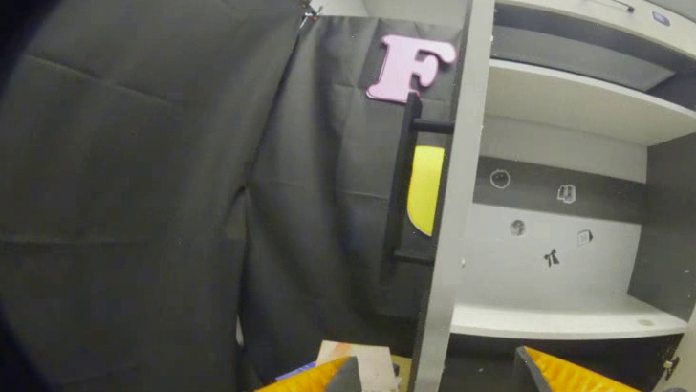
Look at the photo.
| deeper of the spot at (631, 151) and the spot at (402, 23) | the spot at (402, 23) |
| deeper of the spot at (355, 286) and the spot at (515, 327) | the spot at (355, 286) |
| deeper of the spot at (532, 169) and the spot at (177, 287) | the spot at (177, 287) |
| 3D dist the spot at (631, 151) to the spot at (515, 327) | 60 cm |
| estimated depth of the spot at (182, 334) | 84 cm |
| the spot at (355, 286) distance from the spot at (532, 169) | 76 cm |
